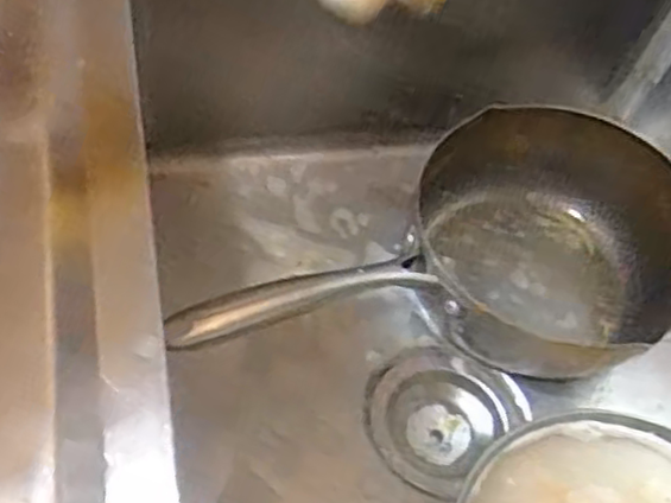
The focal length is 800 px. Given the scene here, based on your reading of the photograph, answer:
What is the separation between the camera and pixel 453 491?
1.824ft

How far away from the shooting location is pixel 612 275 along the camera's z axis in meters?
0.67

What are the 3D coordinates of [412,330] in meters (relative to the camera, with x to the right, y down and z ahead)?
(0.056, 0.060, 0.620)

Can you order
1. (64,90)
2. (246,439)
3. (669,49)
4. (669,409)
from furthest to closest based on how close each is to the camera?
(669,49) > (669,409) > (246,439) > (64,90)

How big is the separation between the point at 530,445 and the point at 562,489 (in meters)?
0.03

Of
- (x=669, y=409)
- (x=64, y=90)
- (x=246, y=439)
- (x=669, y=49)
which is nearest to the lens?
(x=64, y=90)

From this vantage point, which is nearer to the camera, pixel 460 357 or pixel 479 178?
pixel 460 357

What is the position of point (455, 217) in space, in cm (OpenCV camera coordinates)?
(9.3, -2.6, 67.7)

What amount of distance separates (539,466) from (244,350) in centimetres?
21.5

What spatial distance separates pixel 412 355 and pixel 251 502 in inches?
6.54

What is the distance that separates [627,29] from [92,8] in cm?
43.9

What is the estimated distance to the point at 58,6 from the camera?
390mm

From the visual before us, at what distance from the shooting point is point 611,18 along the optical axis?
26.24 inches

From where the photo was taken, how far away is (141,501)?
272 millimetres

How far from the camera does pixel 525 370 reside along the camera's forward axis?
1.942 feet

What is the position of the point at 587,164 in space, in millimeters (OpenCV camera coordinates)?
(189, -66, 669)

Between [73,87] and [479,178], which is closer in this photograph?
[73,87]

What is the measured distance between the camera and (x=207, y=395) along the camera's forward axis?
0.56 m

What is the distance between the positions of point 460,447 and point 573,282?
0.517 feet

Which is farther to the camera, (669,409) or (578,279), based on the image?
(578,279)

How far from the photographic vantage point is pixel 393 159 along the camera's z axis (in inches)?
26.89

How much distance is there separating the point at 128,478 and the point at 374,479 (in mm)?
300

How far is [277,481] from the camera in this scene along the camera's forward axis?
534 mm
